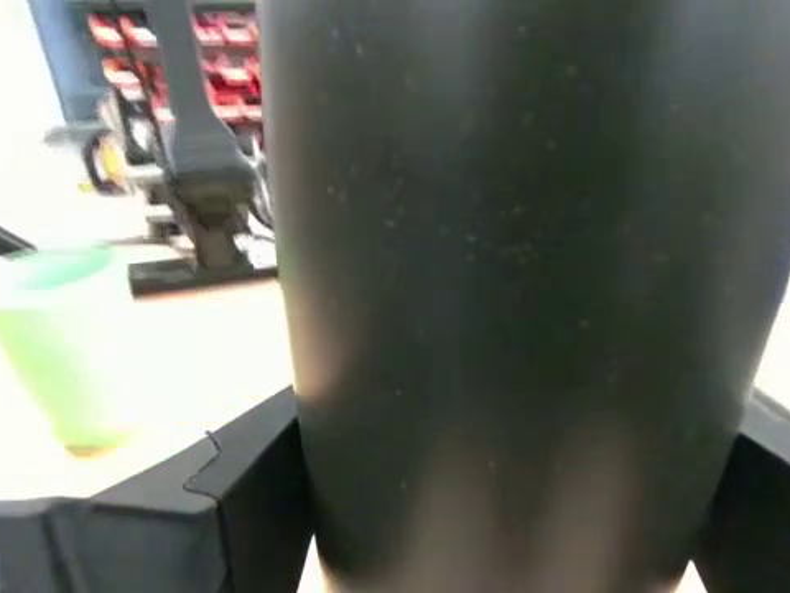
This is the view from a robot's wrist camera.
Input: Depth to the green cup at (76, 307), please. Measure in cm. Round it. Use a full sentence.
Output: The image puts the green cup at (76, 307) at a depth of 31 cm.
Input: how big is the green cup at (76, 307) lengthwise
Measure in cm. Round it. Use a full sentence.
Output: Tip to tip, the green cup at (76, 307) measures about 13 cm.
